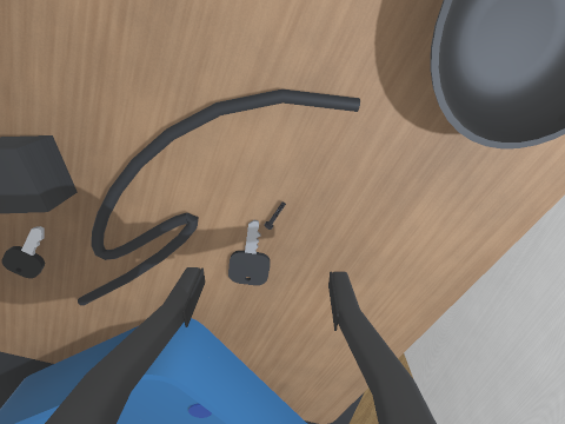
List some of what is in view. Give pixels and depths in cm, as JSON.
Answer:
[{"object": "bowl", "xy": [538, 63], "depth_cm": 13.4}, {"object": "block", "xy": [5, 174], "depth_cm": 14.9}, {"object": "coin", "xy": [199, 411], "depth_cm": 29.0}, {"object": "key", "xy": [250, 260], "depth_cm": 19.9}, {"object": "bolt", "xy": [274, 216], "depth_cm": 18.0}]

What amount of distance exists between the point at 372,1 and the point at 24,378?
0.397m

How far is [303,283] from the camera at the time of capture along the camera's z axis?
0.696ft

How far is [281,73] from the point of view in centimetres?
14.5

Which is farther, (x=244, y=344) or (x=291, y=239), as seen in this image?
(x=244, y=344)

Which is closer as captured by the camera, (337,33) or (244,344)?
(337,33)

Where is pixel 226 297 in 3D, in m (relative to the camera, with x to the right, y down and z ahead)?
(-0.041, 0.064, 0.220)

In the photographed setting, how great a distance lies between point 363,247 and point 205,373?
146mm

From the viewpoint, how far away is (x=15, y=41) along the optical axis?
142 mm

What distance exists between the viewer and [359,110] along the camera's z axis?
152 millimetres

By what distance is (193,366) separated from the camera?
20.8cm

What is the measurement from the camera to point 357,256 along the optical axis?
7.83 inches

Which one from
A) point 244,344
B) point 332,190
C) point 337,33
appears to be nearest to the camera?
point 337,33

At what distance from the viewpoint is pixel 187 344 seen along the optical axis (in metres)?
0.214

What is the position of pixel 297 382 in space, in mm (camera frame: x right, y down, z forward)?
(15, 160, 273)

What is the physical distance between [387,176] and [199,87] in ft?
0.375

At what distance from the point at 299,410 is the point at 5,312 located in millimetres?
269

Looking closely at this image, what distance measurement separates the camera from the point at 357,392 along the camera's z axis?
0.280m
